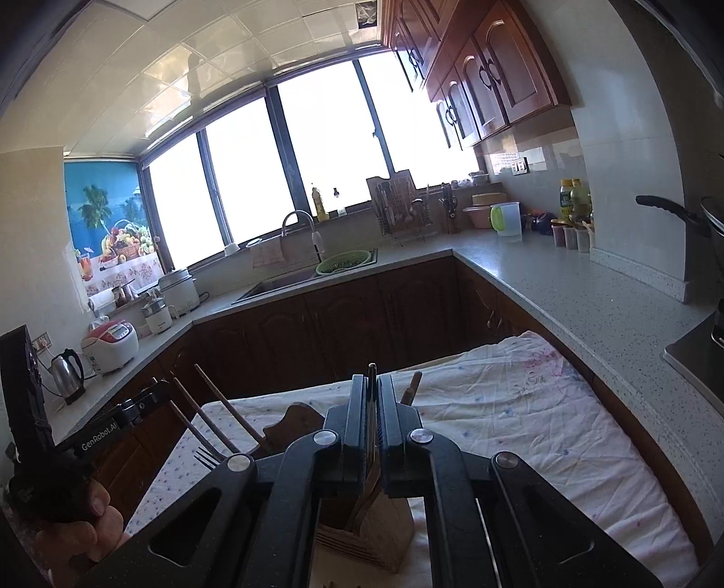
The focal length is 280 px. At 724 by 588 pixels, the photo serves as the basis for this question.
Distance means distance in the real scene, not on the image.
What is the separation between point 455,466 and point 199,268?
2228 millimetres

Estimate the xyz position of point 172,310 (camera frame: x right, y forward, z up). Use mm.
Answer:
(-1233, 1442, 4)

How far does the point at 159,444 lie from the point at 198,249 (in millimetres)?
1593

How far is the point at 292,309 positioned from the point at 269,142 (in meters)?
1.312

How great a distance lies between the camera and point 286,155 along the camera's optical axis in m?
1.686

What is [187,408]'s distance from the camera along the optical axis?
113.5 cm

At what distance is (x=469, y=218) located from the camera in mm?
1503

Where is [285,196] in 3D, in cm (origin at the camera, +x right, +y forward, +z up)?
(-58.6, 180.9, 81.2)

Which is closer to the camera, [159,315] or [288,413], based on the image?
[288,413]

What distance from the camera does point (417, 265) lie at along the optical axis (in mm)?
1200

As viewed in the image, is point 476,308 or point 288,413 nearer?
point 288,413

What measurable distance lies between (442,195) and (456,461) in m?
1.601

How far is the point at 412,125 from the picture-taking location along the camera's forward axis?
159.5cm

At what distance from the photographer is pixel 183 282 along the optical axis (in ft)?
5.188

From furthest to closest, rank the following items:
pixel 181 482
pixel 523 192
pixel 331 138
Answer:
pixel 331 138 → pixel 523 192 → pixel 181 482

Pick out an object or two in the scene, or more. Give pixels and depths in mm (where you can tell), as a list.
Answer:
- counter [588, 308]: 416 mm
- fork [207, 458]

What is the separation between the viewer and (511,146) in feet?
3.956

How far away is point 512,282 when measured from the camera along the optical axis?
2.077 ft
